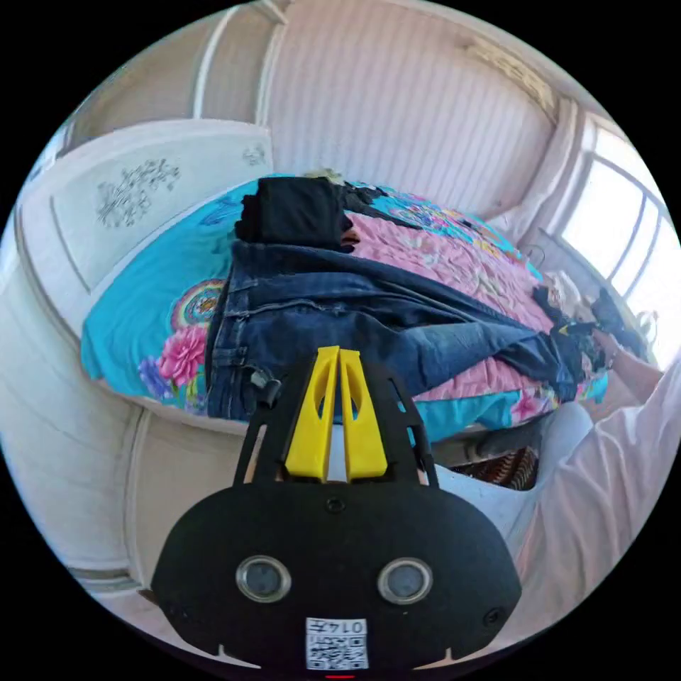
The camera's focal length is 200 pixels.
Q1. Depth of the spot at pixel (475, 246) from the viewer?
A1. The spot at pixel (475, 246) sits about 113.1 cm away.

Q2. If I'm looking through this camera, how far away is the spot at pixel (381, 190)?
A2. Maybe 148.4 cm.

Q3. How far away from the viewer does the spot at pixel (195, 329) sit?
A3. Roughly 40.4 cm.

Q4. The spot at pixel (227, 289) or the spot at pixel (437, 232): which one is farther away from the camera?
A4. That would be the spot at pixel (437, 232).

Q5. Let me check the distance from the spot at pixel (437, 232) to the spot at pixel (195, 329).
A5. Somewhere around 139.5 cm.

